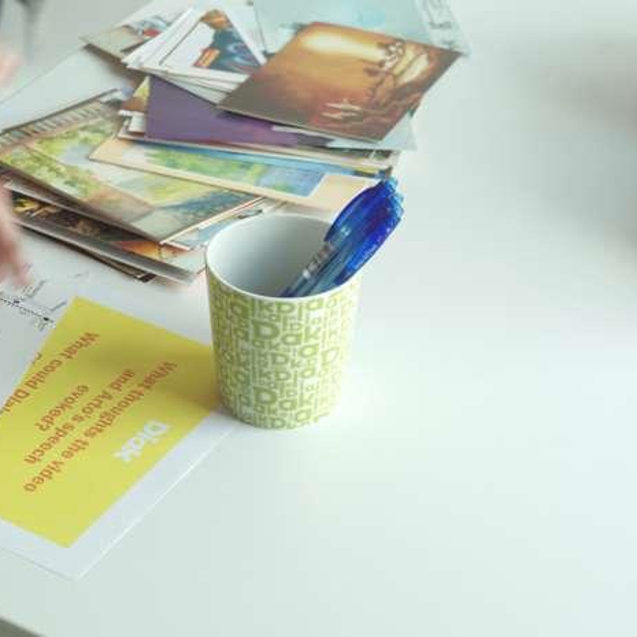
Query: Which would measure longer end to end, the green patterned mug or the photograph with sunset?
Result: The photograph with sunset.
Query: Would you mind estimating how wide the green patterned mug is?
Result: 0.07 m.
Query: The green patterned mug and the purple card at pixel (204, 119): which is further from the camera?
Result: The purple card.
